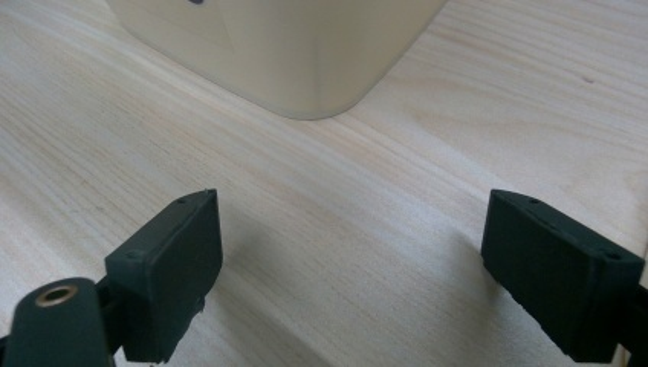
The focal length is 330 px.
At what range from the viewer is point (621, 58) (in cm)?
14.4

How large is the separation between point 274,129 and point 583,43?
14.5 cm

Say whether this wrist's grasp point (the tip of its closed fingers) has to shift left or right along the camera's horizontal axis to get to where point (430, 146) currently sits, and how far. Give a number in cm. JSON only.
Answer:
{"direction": "right", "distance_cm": 3.1}

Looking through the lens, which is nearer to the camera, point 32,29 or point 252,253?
point 252,253

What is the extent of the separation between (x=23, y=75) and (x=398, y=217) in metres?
0.176

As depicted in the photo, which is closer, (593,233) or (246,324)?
(593,233)

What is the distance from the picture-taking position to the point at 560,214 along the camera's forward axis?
71 mm

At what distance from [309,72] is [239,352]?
0.087 metres

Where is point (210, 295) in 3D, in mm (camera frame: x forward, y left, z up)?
(99, 34, -34)

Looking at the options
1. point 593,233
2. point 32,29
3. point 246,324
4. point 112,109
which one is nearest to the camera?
point 593,233

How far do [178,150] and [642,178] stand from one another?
0.167m

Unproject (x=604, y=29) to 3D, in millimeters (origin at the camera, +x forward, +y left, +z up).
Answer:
(154, -131, 72)

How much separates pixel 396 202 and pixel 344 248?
2.4 centimetres

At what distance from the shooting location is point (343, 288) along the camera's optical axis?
3.92 inches

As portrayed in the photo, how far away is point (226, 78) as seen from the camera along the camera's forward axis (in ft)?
0.437

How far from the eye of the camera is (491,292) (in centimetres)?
9.8

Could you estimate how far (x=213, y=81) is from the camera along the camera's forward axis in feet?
0.467

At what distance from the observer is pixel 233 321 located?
9.6 cm

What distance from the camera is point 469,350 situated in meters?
0.090

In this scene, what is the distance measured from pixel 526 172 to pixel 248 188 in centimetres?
9.9

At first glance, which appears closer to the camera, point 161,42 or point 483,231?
point 483,231

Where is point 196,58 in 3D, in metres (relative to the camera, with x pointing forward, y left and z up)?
(0.136, 0.052, 0.051)

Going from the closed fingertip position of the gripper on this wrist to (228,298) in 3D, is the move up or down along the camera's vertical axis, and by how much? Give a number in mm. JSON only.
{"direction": "down", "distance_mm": 28}

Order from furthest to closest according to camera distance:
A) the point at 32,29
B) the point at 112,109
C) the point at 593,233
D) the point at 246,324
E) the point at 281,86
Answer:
1. the point at 32,29
2. the point at 112,109
3. the point at 281,86
4. the point at 246,324
5. the point at 593,233

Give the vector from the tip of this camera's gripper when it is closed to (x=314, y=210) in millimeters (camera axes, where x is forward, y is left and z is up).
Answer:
(0, 12, -3)

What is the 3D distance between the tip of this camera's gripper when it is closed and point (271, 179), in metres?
0.029

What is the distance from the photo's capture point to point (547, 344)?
0.090 meters
